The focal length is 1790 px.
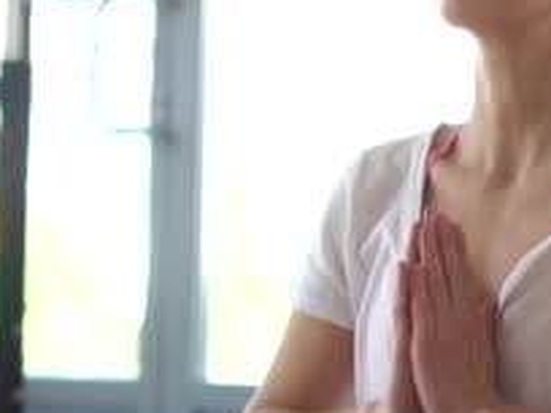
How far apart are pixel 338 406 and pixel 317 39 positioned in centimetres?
314

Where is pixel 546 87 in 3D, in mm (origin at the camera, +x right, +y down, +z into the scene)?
(189, -83, 1238)

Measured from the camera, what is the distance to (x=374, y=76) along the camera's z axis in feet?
14.0

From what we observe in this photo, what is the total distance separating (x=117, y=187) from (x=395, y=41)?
910 mm

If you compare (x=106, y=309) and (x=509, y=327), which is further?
(x=106, y=309)

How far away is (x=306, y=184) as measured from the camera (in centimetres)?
438

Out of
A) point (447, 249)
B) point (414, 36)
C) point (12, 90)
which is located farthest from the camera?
point (414, 36)

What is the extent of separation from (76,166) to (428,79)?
111 centimetres

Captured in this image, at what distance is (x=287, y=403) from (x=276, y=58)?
321 centimetres

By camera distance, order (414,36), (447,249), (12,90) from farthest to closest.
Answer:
1. (414,36)
2. (12,90)
3. (447,249)

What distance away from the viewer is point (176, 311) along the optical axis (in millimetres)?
4548

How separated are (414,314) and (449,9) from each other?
220 mm

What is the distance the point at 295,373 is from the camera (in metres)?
1.31

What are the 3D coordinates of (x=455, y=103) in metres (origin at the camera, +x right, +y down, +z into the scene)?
(0.41, -0.23, 4.07)

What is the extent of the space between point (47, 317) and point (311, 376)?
360cm

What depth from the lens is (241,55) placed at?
4536 mm

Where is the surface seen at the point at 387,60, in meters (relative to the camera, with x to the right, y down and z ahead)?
(0.27, -0.35, 4.24)

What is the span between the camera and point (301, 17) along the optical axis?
4443mm

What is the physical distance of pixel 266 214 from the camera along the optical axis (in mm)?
4460

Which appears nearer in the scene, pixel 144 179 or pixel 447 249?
pixel 447 249

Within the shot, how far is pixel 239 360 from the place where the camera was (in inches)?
176

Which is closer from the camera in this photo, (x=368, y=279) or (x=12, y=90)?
(x=368, y=279)

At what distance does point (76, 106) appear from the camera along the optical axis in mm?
4773
